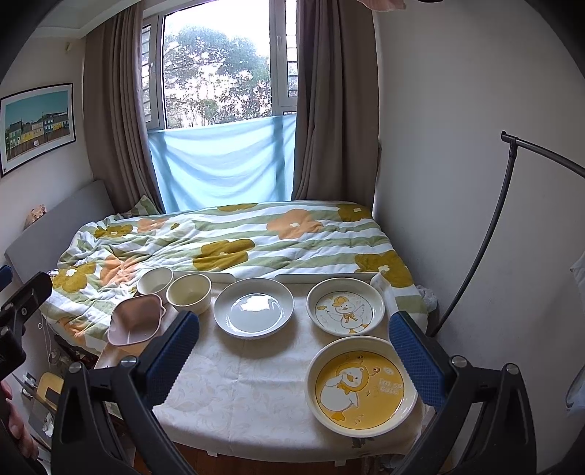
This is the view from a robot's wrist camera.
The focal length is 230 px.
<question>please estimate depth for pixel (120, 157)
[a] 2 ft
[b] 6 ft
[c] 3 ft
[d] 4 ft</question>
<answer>d</answer>
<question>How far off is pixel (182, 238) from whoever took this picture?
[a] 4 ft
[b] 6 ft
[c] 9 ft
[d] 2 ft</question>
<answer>a</answer>
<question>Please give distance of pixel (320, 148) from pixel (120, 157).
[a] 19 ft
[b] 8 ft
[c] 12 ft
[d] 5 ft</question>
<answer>d</answer>
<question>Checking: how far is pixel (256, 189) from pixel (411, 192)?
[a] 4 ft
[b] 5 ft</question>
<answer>a</answer>
